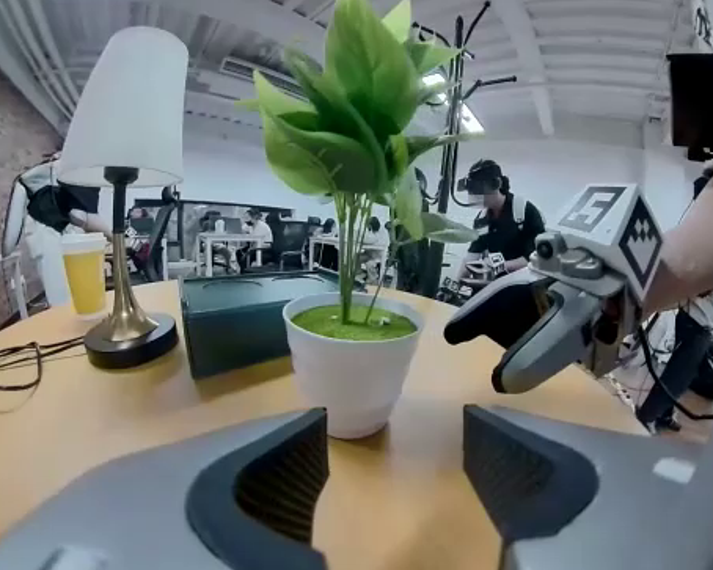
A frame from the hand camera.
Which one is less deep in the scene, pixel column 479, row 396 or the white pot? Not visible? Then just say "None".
white pot
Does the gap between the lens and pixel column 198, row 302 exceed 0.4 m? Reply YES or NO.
NO
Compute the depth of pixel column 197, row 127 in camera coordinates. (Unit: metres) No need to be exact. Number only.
3.8
